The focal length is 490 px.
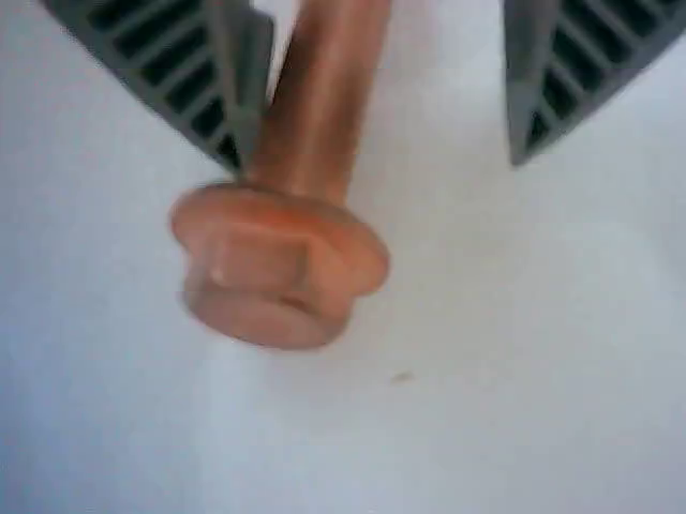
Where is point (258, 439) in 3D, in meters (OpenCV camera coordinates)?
(-0.023, 0.060, 0.155)

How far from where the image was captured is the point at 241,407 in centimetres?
15.5

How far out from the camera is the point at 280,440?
154mm

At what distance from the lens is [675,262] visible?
14.3cm

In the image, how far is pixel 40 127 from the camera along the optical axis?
0.148 meters

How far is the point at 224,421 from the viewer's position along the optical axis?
0.511 feet

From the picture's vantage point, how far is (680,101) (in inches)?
5.44

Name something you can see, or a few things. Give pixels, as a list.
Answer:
- copper bolt [281,269]

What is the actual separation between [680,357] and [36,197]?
0.202 metres

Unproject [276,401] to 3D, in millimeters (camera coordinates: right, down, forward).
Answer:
(-17, 47, 154)

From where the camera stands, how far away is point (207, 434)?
15.7 cm

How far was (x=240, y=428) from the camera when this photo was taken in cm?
15.5
